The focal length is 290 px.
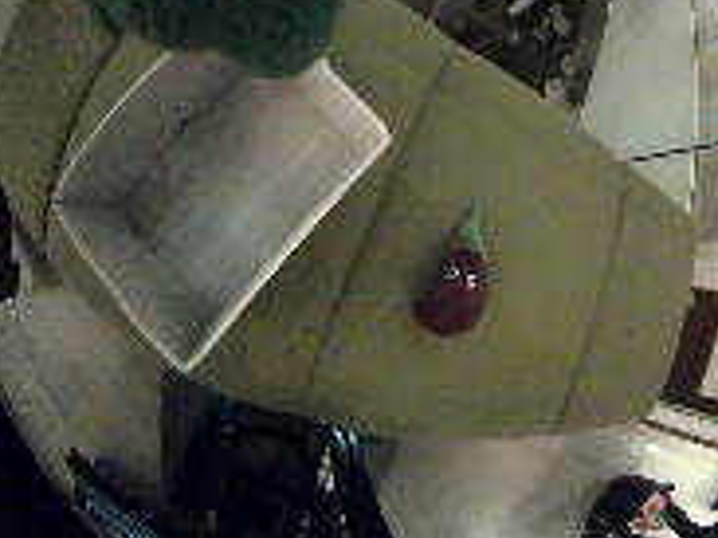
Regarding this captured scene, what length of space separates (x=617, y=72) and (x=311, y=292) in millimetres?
4264

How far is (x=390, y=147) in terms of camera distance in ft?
1.473

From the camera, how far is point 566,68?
10.809ft

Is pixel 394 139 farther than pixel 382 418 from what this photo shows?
No

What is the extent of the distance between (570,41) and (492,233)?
5907mm

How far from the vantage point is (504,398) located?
1.854 ft

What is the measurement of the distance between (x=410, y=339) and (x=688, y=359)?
198.0 cm

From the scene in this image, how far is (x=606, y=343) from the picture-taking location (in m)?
0.590

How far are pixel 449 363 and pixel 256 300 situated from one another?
334 millimetres

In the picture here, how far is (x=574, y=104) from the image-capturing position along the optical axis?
309.7 cm

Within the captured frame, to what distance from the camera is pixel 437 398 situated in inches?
21.33

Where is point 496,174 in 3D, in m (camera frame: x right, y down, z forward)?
(0.246, -0.165, 0.476)

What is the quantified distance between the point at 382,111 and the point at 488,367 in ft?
1.666

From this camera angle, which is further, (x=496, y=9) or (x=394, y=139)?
(x=496, y=9)

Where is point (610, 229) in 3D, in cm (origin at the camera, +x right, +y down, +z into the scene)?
(58.9, -5.1, 53.3)

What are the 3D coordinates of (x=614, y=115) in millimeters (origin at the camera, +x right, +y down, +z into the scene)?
(2761, -1541, 2058)

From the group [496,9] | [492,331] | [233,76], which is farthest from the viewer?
[496,9]

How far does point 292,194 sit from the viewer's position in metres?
0.434

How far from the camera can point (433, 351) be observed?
52.3 centimetres

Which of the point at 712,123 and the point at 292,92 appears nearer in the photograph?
the point at 292,92

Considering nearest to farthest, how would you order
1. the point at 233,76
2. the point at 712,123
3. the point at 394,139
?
the point at 233,76, the point at 394,139, the point at 712,123

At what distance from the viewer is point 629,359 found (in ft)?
2.031

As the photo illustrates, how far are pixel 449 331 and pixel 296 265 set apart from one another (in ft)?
0.801
